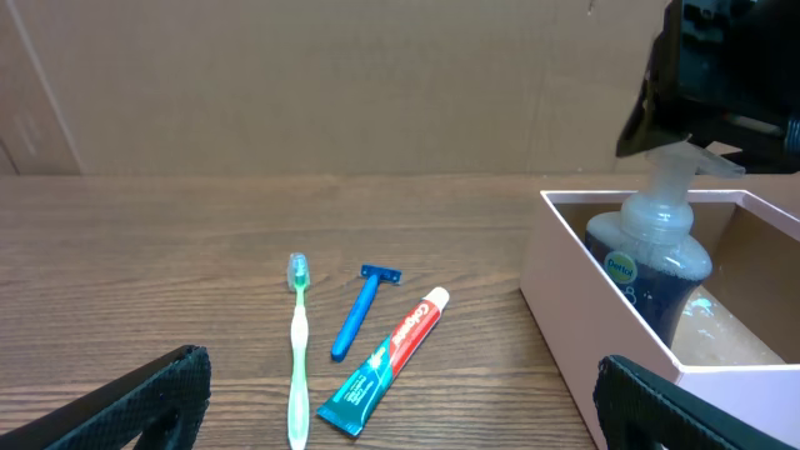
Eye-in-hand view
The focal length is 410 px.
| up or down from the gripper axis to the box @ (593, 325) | down |
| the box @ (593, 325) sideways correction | right by 4.8 inches |
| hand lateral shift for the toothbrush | left by 3.7 inches |
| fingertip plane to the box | 5.1 inches |
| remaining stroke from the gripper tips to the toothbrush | 9.5 inches |
